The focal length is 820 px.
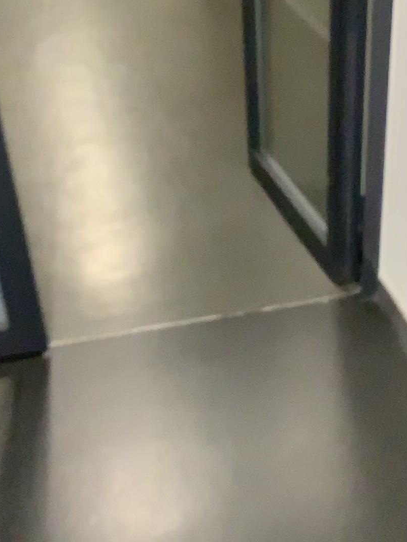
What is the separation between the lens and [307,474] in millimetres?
1819

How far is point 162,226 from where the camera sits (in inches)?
111

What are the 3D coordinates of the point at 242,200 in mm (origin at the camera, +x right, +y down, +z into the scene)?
(141, -255, 2945)

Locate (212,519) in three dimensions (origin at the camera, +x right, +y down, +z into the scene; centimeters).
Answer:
(2, 52, 173)

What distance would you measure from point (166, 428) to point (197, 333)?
38cm

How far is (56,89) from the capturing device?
161 inches

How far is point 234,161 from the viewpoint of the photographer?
323 centimetres

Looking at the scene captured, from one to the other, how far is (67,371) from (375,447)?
82 cm

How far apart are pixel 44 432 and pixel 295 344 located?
689 mm

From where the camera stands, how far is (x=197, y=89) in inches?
156

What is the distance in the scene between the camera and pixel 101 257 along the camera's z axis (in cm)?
266

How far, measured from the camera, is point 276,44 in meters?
4.21

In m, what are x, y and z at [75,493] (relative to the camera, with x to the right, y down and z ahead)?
(-0.28, 0.48, 1.82)

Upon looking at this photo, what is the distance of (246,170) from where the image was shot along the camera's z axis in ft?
10.4

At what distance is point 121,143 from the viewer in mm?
3456
